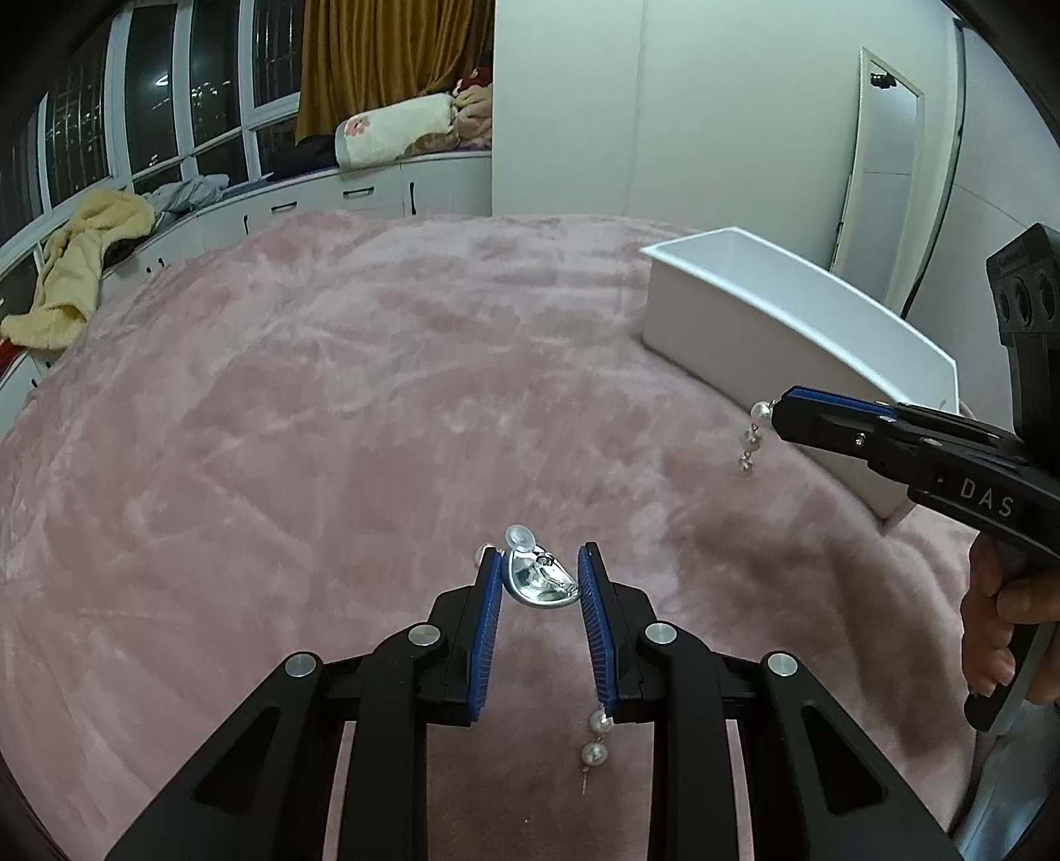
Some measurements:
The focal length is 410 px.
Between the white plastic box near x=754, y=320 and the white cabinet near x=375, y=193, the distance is 150.5 cm.
